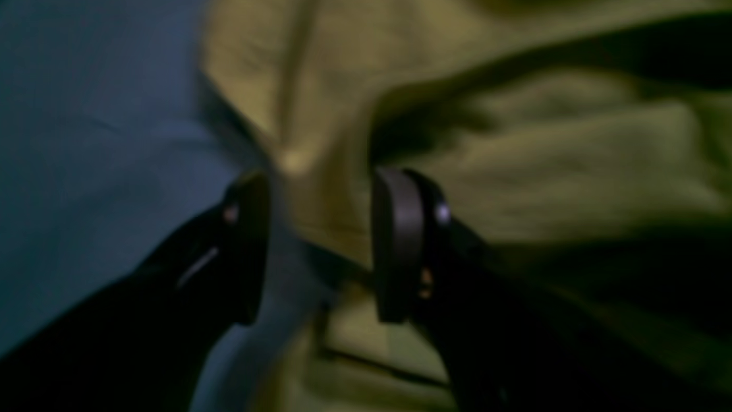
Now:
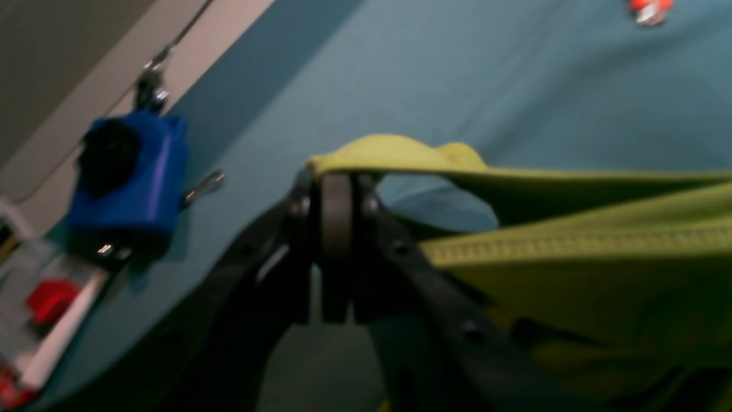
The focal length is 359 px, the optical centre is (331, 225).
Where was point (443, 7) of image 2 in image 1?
out of view
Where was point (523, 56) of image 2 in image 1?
out of view
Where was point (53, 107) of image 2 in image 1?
out of view
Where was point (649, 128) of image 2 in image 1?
out of view
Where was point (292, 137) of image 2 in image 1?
out of view
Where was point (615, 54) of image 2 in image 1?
out of view
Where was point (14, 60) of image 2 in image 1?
out of view
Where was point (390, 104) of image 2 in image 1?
out of view
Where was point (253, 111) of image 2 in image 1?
out of view
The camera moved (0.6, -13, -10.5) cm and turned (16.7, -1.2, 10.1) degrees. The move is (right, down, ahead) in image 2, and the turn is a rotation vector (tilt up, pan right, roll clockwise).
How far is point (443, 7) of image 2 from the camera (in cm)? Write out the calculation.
Match in image 1: out of view, so can't triangulate
Depth by eye ≈ 34.9 cm
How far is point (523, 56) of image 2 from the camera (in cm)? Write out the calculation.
Match in image 1: out of view, so can't triangulate
Depth by eye ≈ 32.1 cm
